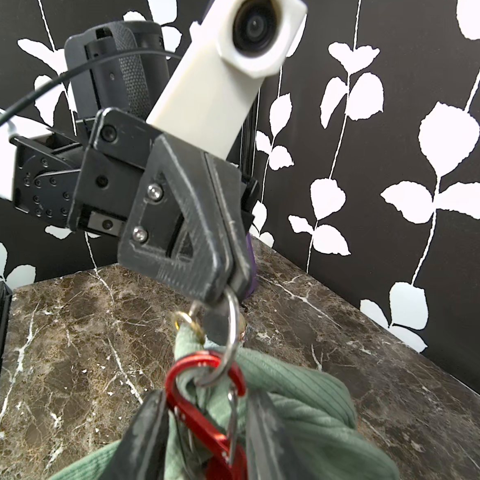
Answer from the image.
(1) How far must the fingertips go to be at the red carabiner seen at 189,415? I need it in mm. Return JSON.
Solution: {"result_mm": 16}
